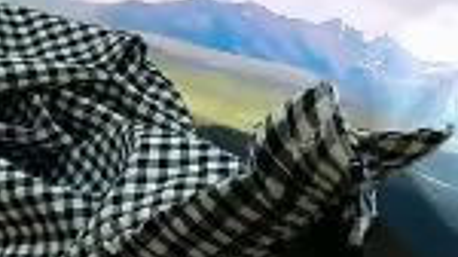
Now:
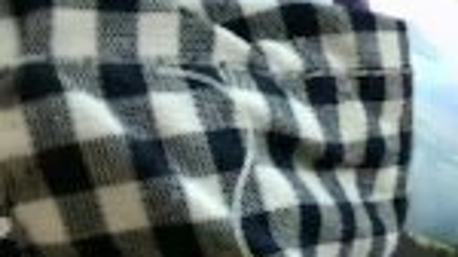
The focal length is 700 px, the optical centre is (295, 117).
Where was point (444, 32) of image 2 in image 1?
out of view
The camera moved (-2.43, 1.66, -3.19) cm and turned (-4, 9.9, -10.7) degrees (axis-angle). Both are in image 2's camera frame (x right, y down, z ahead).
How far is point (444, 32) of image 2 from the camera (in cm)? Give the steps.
Same point in image 1: out of view, so can't triangulate
Depth ≈ 56.7 cm
